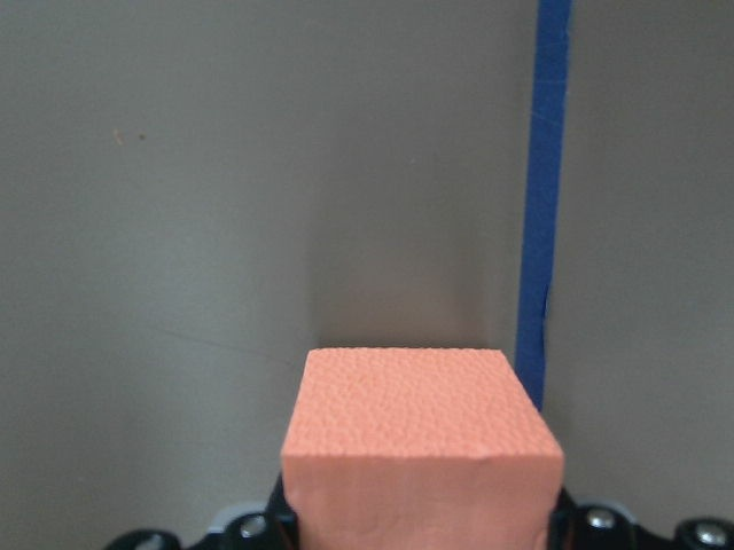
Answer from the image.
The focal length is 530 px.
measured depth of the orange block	11.3 centimeters
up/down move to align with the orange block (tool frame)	2.6 centimeters up
